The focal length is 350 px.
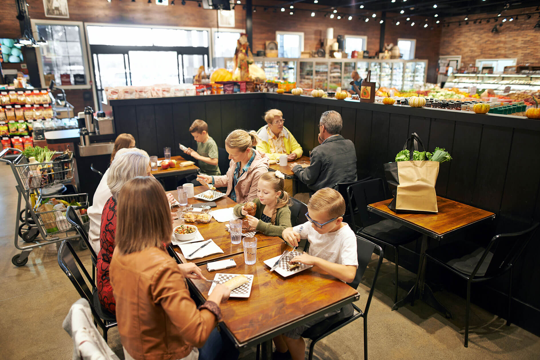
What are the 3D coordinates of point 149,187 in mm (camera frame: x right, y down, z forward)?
(-486, 30, 1421)

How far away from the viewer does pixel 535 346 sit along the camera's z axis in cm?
257

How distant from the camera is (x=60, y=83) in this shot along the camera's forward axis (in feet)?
32.7

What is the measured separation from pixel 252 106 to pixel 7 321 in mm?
4241

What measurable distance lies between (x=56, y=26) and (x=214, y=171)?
322 inches

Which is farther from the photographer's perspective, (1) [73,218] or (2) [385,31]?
(2) [385,31]

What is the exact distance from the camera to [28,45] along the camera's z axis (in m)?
8.60

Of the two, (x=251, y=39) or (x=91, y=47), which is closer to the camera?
(x=91, y=47)

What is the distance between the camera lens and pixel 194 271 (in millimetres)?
1774

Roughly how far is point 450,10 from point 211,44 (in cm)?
828

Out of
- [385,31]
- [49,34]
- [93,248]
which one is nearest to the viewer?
[93,248]

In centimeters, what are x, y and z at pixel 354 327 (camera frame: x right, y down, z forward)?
(66, 115, 275)

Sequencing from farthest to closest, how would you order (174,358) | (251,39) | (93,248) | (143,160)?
(251,39) > (93,248) > (143,160) > (174,358)

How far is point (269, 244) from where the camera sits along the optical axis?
222 centimetres

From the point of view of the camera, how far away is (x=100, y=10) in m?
9.65

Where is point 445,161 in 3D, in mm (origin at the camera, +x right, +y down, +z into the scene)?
(1593, -166, 3196)

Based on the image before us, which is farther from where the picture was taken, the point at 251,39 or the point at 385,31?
the point at 385,31

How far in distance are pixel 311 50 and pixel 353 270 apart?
11.4 meters

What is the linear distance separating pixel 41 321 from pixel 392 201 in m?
3.01

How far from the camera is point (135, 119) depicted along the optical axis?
4.93 metres

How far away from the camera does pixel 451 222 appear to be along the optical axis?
2655mm

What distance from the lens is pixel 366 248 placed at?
2130 mm

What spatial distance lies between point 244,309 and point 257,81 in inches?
192
